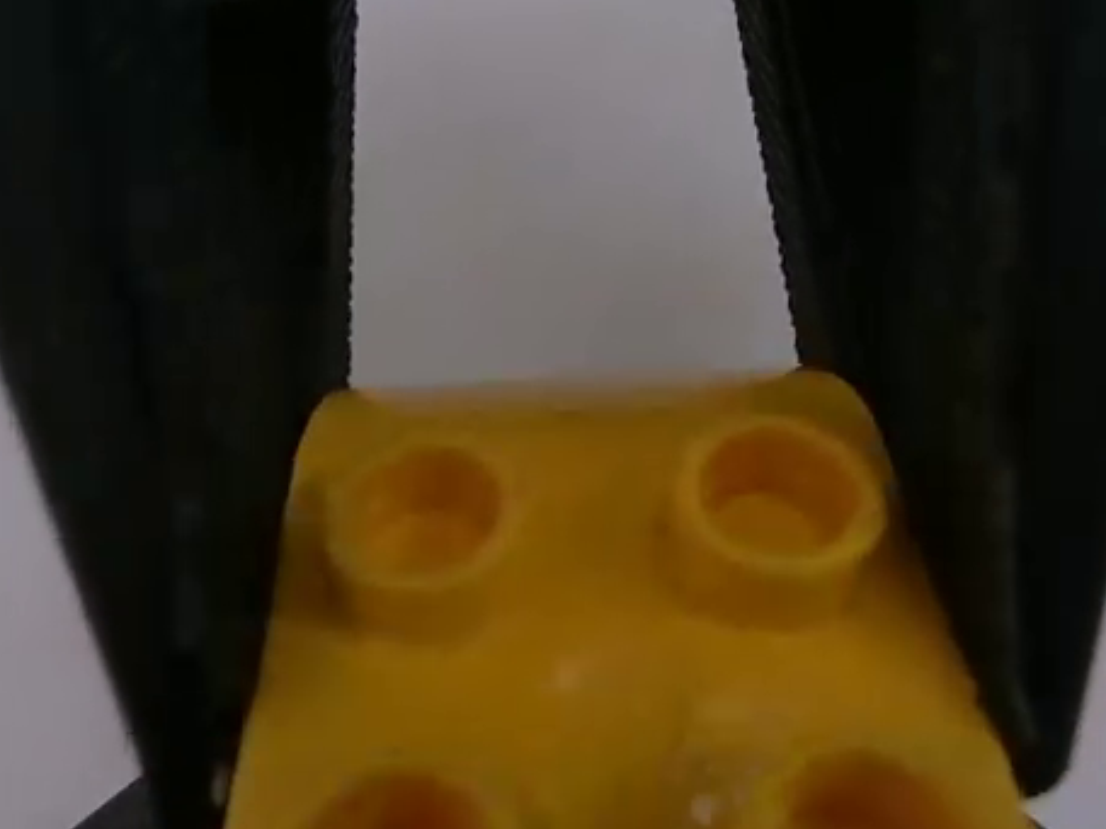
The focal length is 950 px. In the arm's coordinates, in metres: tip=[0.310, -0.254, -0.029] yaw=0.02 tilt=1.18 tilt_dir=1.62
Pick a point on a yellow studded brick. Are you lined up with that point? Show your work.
Yellow studded brick: pixel (590, 679)
Where the gripper would land if it went straight down: (542, 774)
Error right in the image ≈ 0.006 m
Error up in the image ≈ -0.014 m (measured parallel to the ground, though from here the point appears above the landing spot)
Image right, in the arm's axes = (cos(yaw), sin(yaw)) = (cos(0.02), sin(0.02)) = (1.000, 0.020)
Image up, in the arm's axes = (-sin(yaw), cos(yaw)) = (-0.020, 1.000)
Move = error right · image right + error up · image up = 0.006 · (1.000, 0.020) + (-0.014) · (-0.020, 1.000) = (0.006, -0.014) m
Target = tip + move = (0.310, -0.254) + (0.006, -0.014) = (0.316, -0.268) m
Length of the move = √(0.006² + (-0.014)²) = 0.015 m
Lined up (within 0.02 m)? 0.015 < 0.02, so yes
